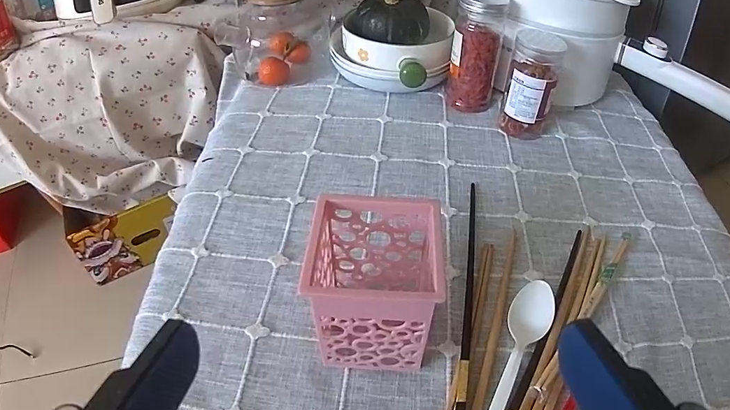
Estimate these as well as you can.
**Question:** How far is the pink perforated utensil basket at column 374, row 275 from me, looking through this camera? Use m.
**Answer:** About 0.311 meters from the camera.

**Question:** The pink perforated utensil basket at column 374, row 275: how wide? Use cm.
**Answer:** Just about 7.6 centimeters.

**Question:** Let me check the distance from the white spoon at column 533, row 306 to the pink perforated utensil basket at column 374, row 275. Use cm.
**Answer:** 12.5 centimeters or so.

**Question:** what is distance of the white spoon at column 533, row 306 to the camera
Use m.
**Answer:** Estimated at 0.308 meters.

